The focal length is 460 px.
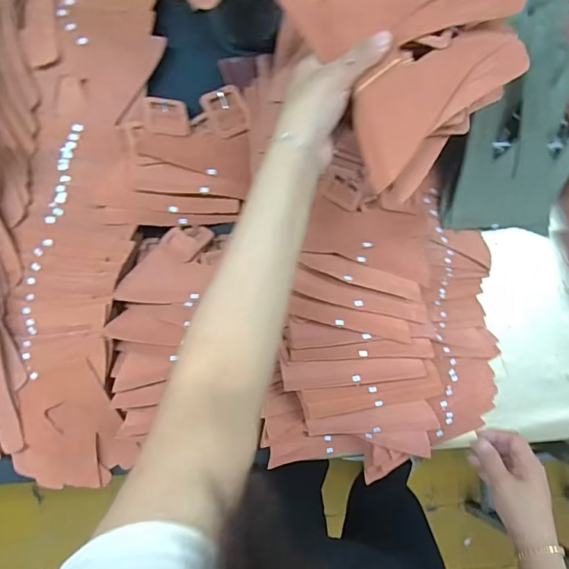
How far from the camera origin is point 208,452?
270 mm

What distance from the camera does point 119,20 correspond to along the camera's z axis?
569mm

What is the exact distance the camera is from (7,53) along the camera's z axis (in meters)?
0.54

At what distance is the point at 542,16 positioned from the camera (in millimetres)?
539

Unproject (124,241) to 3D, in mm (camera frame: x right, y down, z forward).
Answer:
(-172, -42, 528)

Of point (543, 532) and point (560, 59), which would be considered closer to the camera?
point (543, 532)

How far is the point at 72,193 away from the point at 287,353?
0.29 m

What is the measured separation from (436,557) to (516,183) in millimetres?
563

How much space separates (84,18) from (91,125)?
0.374 ft

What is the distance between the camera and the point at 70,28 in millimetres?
562

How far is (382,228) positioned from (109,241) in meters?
0.30

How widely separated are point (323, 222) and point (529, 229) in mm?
293

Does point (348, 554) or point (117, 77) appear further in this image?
point (117, 77)

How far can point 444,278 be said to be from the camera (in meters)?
0.56

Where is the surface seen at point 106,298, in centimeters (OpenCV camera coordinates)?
(-18.8, 1.8, 50.9)

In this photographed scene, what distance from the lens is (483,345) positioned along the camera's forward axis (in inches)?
23.14

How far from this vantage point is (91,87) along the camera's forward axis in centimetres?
56.3

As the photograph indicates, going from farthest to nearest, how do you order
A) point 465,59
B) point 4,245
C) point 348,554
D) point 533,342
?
point 533,342
point 4,245
point 348,554
point 465,59

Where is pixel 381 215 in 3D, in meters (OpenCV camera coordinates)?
(0.111, -0.074, 0.525)

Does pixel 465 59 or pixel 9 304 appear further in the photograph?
pixel 9 304

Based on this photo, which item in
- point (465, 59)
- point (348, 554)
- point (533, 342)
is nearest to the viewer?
point (465, 59)

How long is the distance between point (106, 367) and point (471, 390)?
44.5cm

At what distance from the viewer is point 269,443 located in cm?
52.4
